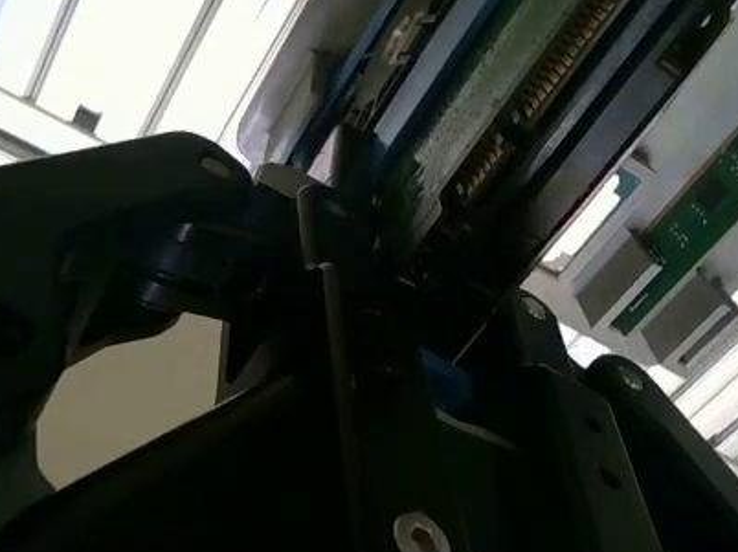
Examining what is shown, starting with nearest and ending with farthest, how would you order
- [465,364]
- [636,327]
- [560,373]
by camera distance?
[560,373], [465,364], [636,327]

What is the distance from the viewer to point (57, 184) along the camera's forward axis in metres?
0.09

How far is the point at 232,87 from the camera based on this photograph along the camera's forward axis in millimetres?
249

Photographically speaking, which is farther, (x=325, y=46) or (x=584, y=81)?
(x=325, y=46)

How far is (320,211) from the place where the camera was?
0.12 meters

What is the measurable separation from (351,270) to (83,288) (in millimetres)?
36

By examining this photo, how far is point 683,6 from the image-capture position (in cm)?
10.0

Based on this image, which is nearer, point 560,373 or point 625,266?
point 560,373

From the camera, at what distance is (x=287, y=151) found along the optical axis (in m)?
0.24

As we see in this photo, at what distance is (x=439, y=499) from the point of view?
74 millimetres

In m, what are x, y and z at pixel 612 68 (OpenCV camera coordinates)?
(0.036, -0.031, 0.106)

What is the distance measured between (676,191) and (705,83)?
0.135 ft

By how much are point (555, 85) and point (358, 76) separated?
9.9 cm

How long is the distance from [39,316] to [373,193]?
85 mm

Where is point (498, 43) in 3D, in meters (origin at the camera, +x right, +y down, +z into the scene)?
(0.023, -0.042, 0.127)

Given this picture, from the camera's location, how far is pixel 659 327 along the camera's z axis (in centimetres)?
29.1

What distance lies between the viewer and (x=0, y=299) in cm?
7.3

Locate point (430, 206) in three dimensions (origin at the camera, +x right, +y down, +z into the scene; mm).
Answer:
(10, -12, 124)

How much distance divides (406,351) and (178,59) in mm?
186

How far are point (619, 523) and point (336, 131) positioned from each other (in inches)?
4.52

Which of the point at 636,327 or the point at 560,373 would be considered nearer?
the point at 560,373

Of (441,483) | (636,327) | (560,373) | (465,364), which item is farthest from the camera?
(636,327)

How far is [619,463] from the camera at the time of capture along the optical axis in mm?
91
